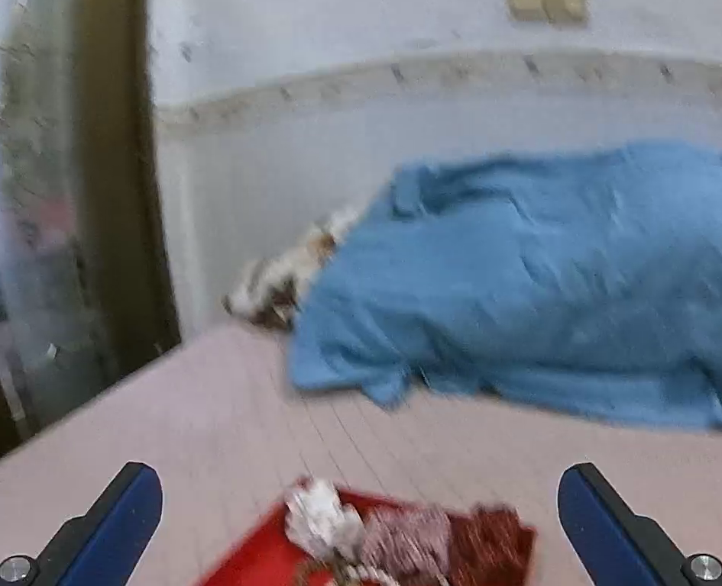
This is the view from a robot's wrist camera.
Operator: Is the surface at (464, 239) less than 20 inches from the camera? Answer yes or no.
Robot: no
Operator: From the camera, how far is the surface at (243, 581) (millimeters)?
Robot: 332 millimeters
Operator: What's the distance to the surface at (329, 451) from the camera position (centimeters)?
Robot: 54.3 centimeters
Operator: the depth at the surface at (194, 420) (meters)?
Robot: 0.621 meters
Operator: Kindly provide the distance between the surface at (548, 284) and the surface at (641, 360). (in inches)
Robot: 7.0 inches
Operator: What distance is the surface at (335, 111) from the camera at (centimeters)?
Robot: 105.7 centimeters
